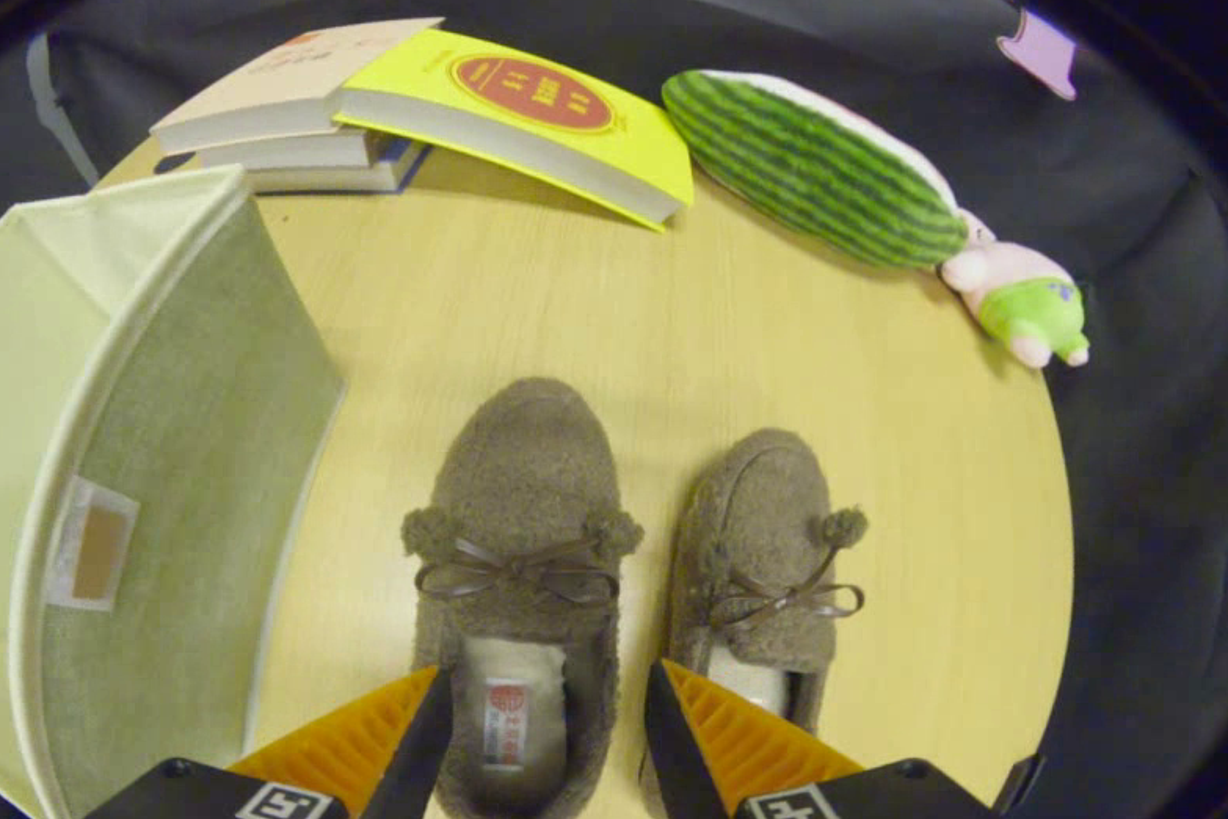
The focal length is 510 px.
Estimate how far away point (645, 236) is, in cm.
34.6
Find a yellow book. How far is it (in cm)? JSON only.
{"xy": [483, 109], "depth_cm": 25.2}
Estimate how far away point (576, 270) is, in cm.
32.8
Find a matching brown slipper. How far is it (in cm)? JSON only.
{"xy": [526, 532], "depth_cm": 19.8}
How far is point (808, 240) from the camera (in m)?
0.373
